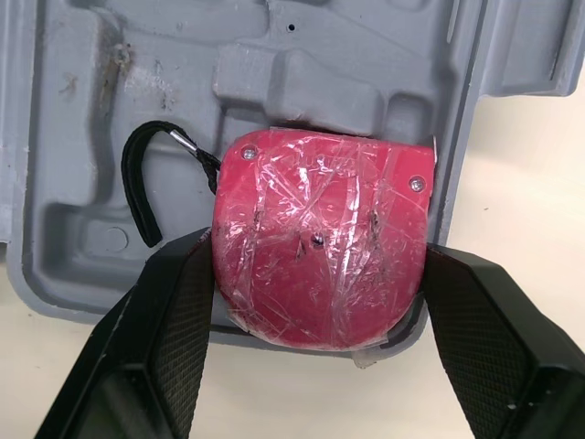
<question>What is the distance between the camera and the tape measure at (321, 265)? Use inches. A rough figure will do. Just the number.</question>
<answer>4</answer>
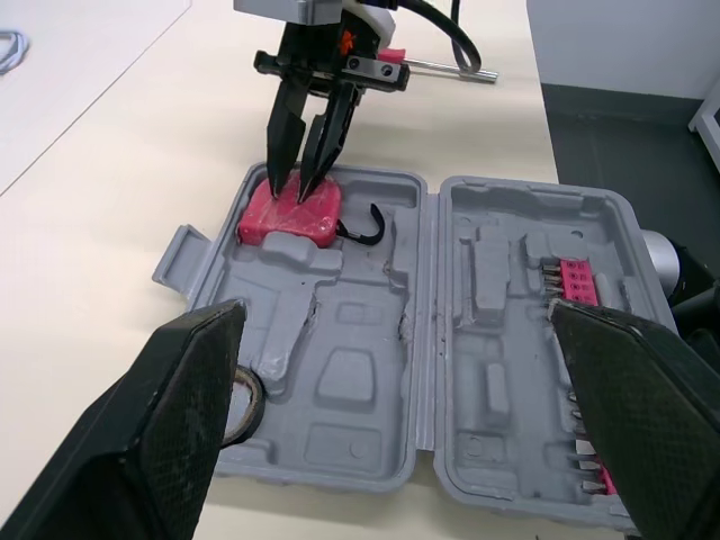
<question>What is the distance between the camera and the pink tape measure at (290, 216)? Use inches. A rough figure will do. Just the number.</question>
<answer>10</answer>
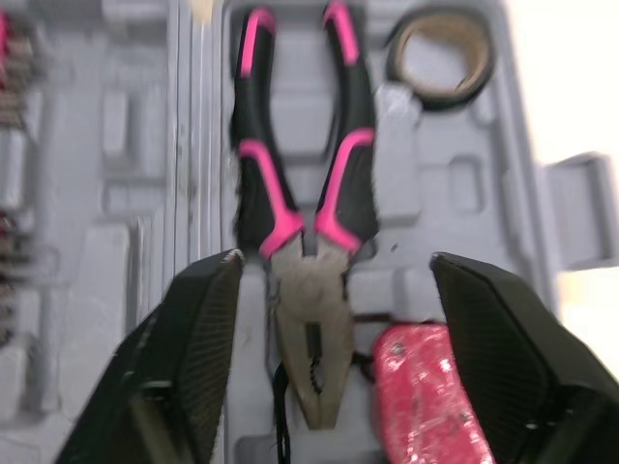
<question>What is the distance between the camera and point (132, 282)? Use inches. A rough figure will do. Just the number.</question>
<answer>5</answer>
